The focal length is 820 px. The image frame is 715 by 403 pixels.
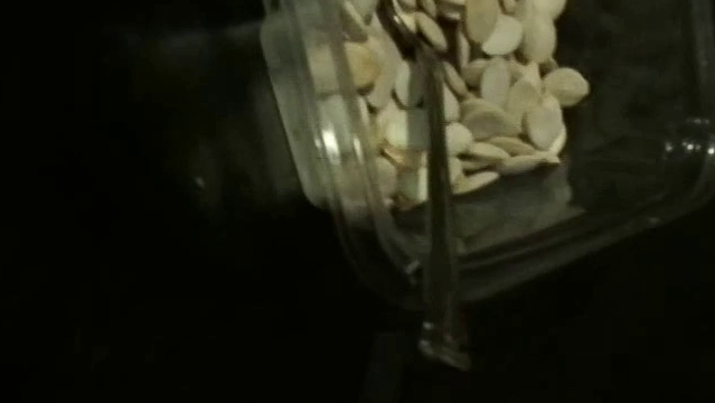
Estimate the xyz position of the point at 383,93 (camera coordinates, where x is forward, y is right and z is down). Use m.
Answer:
(0.229, 0.007, -0.029)

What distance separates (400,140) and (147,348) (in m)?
0.088

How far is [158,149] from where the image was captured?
230mm

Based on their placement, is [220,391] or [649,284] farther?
[649,284]

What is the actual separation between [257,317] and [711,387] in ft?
0.749

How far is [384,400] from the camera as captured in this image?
127 mm

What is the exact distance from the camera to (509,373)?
294 mm

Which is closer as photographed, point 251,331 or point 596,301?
point 251,331

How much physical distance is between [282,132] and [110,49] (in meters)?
0.050

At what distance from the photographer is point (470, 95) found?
0.245 meters

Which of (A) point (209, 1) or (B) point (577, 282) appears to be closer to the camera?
(A) point (209, 1)

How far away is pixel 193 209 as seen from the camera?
0.235 m

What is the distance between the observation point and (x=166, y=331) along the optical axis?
232 millimetres

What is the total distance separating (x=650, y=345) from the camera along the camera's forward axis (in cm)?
33.4

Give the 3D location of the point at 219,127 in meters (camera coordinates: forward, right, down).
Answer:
(0.239, -0.037, -0.020)

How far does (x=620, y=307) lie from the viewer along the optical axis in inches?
12.73

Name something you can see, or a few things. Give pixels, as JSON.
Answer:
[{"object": "clear tub", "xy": [701, 26]}]

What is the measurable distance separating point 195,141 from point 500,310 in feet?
0.405
